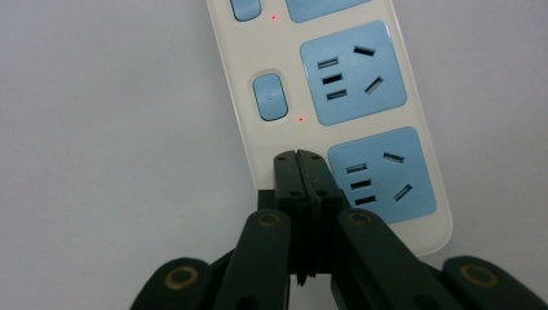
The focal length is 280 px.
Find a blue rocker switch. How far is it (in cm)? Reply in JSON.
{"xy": [269, 94], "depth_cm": 11.2}
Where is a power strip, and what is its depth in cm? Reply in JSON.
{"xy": [325, 93], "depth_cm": 10.9}
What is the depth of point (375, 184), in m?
0.107
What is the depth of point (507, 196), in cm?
12.8
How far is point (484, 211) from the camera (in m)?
0.130
